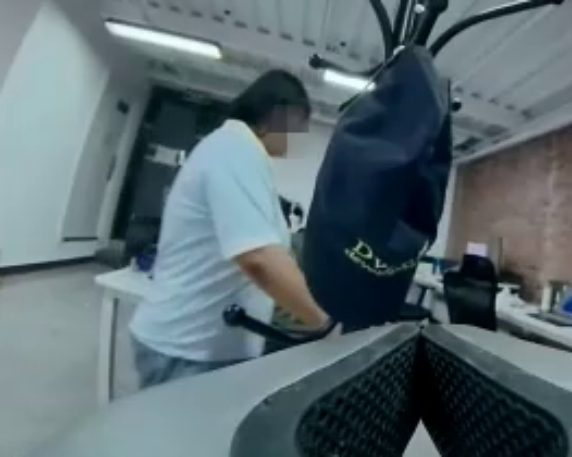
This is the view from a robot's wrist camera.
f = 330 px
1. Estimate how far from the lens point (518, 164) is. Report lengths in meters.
2.96 metres
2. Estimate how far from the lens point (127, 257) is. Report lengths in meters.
1.64 metres
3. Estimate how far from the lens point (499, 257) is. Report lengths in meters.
2.60 metres
